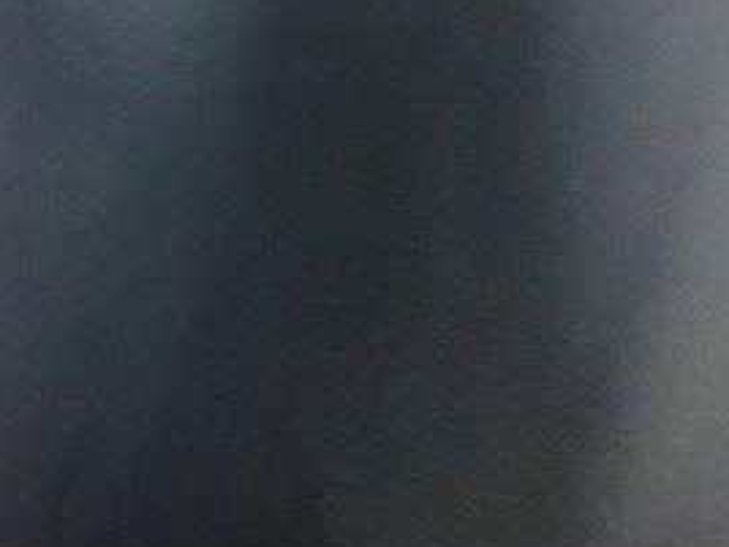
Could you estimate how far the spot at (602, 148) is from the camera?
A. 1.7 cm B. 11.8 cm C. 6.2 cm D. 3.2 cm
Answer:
B
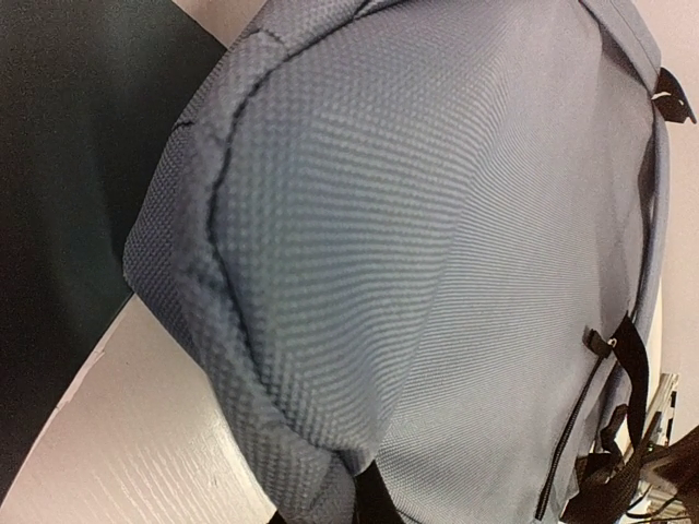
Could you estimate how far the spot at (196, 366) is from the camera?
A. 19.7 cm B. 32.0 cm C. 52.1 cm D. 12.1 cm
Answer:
D
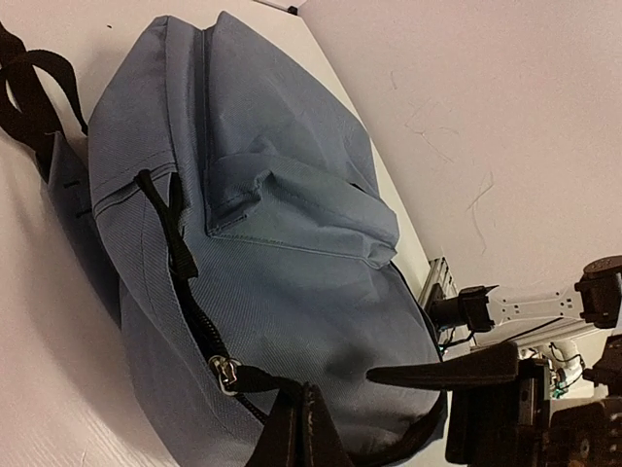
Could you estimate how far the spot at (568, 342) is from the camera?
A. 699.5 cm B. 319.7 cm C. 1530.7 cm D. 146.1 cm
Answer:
D
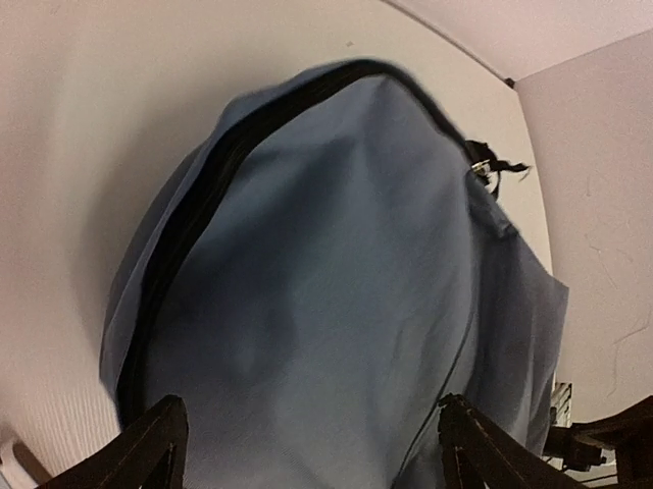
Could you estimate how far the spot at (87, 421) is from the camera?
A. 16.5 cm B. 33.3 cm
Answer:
A
